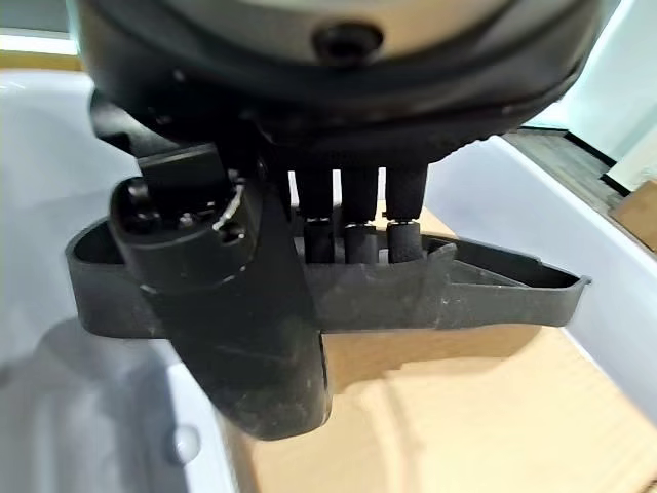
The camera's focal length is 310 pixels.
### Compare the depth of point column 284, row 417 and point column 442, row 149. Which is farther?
Point column 284, row 417.

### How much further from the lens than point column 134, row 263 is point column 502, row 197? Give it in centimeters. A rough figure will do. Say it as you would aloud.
Twenty-two centimetres.

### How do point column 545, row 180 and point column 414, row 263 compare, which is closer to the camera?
Point column 414, row 263.

